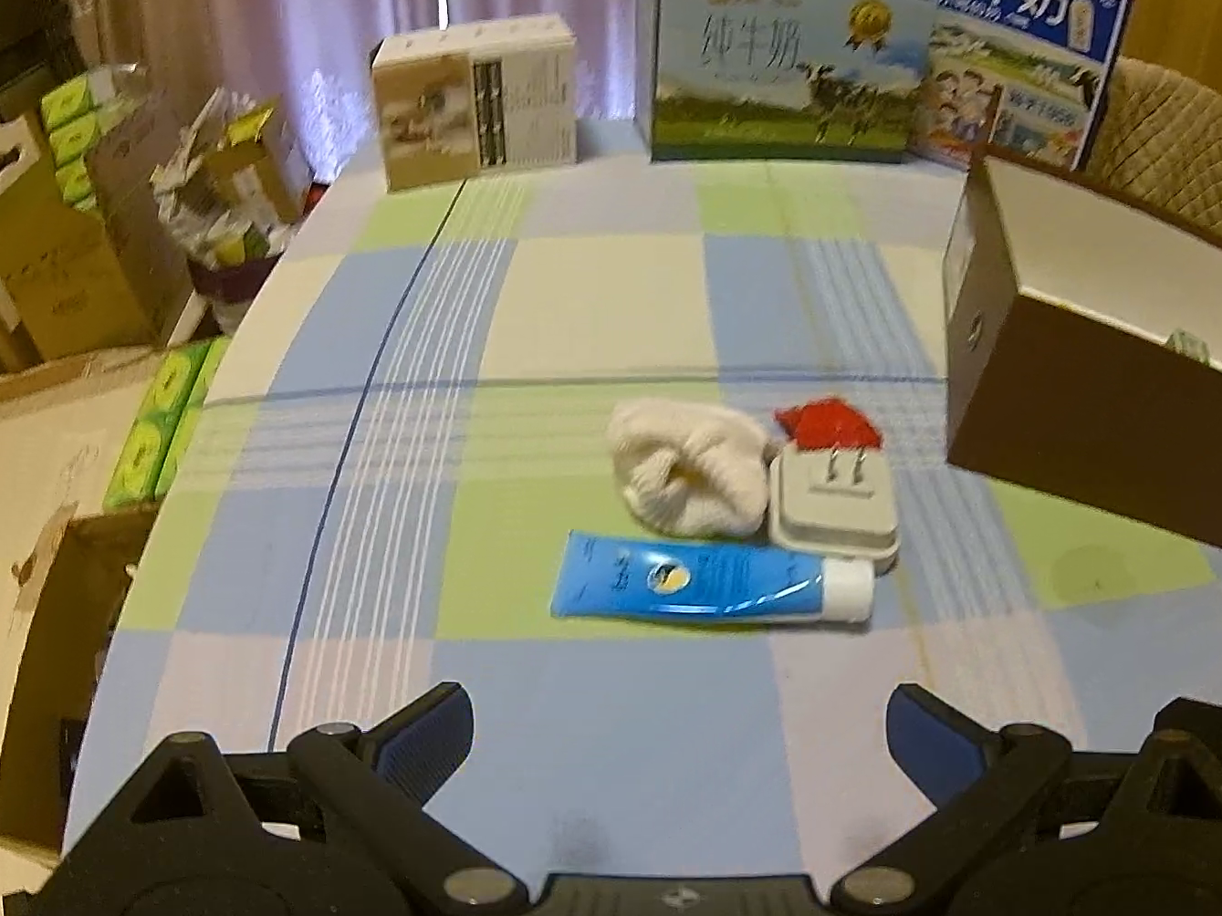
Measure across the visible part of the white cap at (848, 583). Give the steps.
Physical span ≈ 2.8 cm
Endpoints: (847, 622), (849, 558)
Span in pixels = √((849 − 847)² + (622 − 558)²) = 64 px
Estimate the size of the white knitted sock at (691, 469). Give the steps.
Physical span ≈ 7.3 cm
Endpoints: (613, 460), (767, 478)
Span in pixels = √((767 − 613)² + (478 − 460)²) = 155 px
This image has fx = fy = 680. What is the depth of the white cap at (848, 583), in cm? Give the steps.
Depth = focal length × physical span ÷ span in pixels = 680 × 2.8 ÷ 64 = 29.7 cm
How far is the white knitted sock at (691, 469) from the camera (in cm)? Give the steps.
Depth = focal length × physical span ÷ span in pixels = 680 × 7.3 ÷ 155 = 32.0 cm
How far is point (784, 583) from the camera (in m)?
0.29
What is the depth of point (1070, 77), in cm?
50.0
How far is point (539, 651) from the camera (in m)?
0.29
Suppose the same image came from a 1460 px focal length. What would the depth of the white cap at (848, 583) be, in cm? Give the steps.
Depth = focal length × physical span ÷ span in pixels = 1460 × 2.8 ÷ 64 = 63.9 cm
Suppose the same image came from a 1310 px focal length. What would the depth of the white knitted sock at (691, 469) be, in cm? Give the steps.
Depth = focal length × physical span ÷ span in pixels = 1310 × 7.3 ÷ 155 = 61.7 cm
